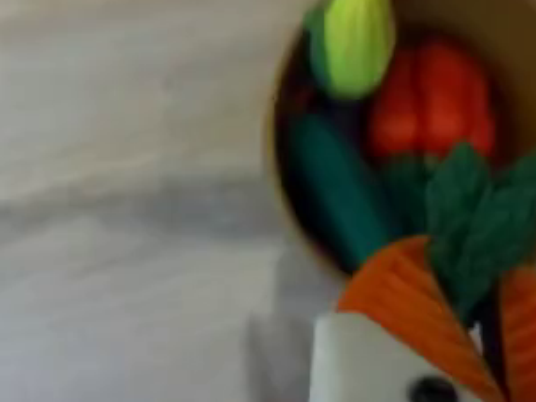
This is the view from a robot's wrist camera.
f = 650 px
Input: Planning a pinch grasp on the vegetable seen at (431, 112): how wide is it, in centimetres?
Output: Probably around 5.3 cm.
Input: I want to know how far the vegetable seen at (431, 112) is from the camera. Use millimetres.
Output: Maybe 294 mm.
